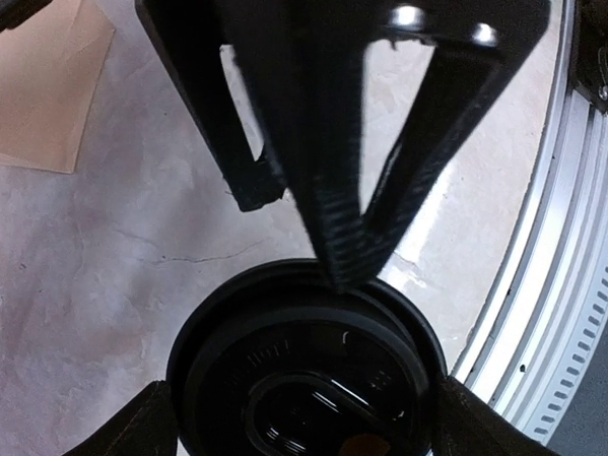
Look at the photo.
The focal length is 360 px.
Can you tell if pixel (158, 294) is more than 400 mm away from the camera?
No.
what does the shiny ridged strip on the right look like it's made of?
metal, maybe aluminium
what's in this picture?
a close-up of a glossy black round object and some black pronged parts above a pale, marbled surface with a ridged strip along the right.
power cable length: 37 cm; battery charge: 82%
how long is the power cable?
the power cable is 37 cm long.
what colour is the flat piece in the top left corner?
it's a light tan or peachy colour.
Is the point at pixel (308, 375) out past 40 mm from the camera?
Yes.
